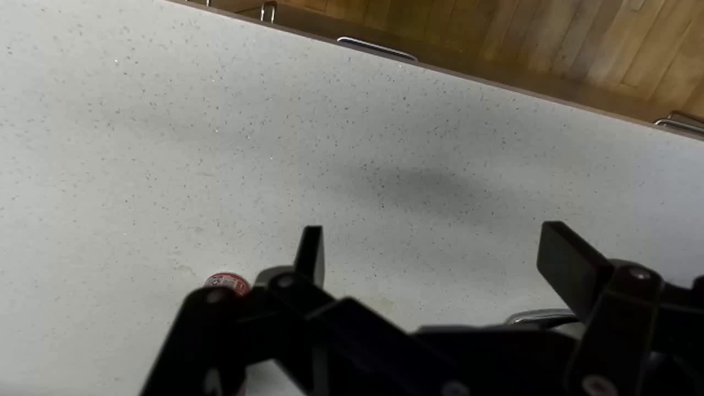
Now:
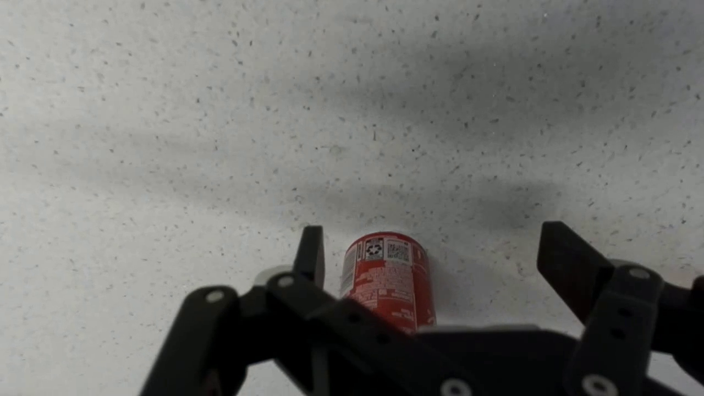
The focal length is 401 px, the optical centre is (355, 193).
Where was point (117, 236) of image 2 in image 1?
[69, 267]
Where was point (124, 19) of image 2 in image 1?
[92, 163]
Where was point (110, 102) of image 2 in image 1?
[78, 198]
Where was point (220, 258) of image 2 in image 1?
[131, 283]
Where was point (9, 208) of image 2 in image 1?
[2, 247]
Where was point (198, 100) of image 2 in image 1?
[126, 201]
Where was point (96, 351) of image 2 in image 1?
[38, 342]
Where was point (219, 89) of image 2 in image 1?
[138, 197]
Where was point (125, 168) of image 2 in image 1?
[80, 230]
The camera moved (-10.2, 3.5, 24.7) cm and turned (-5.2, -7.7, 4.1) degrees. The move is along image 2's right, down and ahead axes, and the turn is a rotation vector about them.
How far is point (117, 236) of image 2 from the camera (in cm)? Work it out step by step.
Same point in image 1: (69, 267)
Lens distortion: small
With the camera's turn undone = (69, 267) rotated by (5.2, 7.7, -4.1) degrees = (151, 242)
Parallax in x = 151 - 117 = 34 px
Pixels from centre = 151 - 355 = -204 px
Depth = (focal length * move right - pixels from centre * move ahead) / parallax = (401 * (-10.2) - (-204) * 24.7) / 34 = (-4090.2 - (-5038.8)) / 34 = 948.6 / 34 = 27.9 cm
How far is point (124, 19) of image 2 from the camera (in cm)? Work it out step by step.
Same point in image 1: (92, 163)
Lens distortion: small
With the camera's turn undone = (92, 163) rotated by (5.2, 7.7, -4.1) degrees = (159, 146)
Parallax in y = 146 - 19 = 127 px
Pixels from centre = 146 - 193 = -47 px
Depth = (focal length * move down - pixels from centre * move ahead) / parallax = (401 * 3.5 - (-47) * 24.7) / 127 = (1403.5 - (-1160.9)) / 127 = 2564.4 / 127 = 20.2 cm
